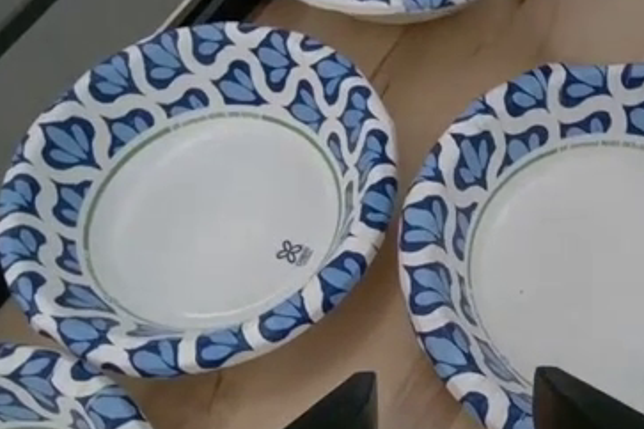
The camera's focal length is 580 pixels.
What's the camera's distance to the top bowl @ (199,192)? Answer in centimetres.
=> 30.1 centimetres, roughly.
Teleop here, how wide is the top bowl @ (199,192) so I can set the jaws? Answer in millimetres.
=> Close to 180 millimetres.
